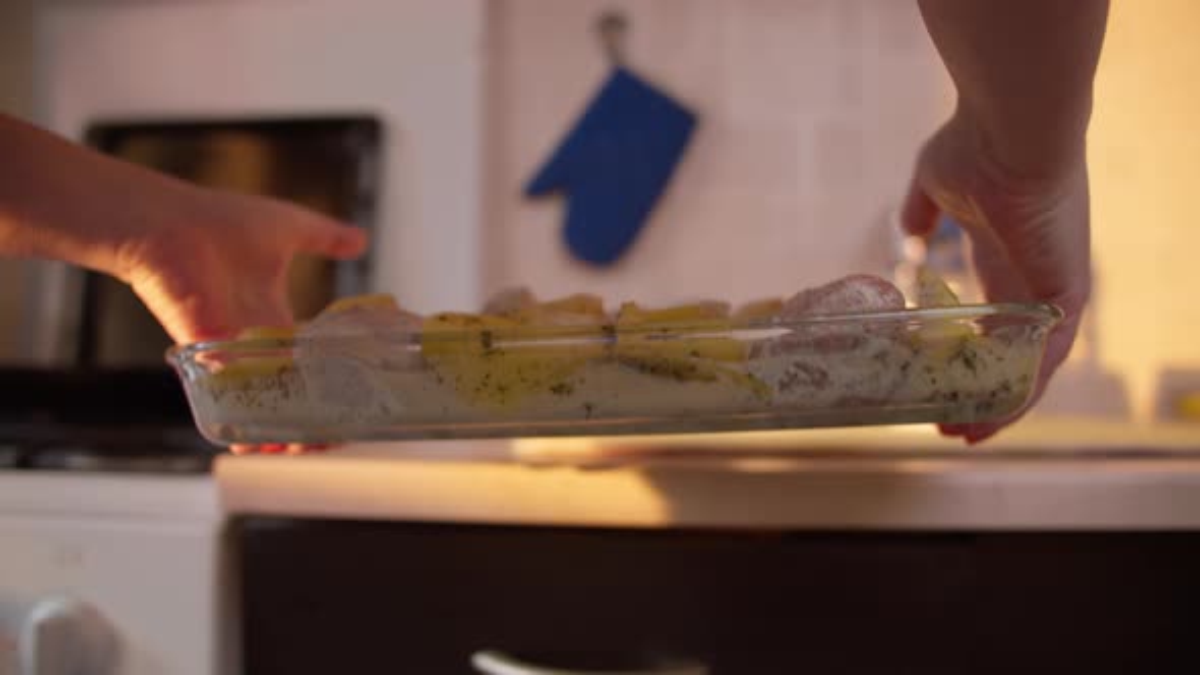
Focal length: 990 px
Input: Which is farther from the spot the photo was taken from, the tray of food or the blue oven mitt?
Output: The blue oven mitt.
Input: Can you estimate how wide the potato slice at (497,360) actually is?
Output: 38 mm.
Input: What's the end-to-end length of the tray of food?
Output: 366 mm.
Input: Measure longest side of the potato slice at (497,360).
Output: 67 mm.
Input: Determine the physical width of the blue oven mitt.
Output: 131 mm.
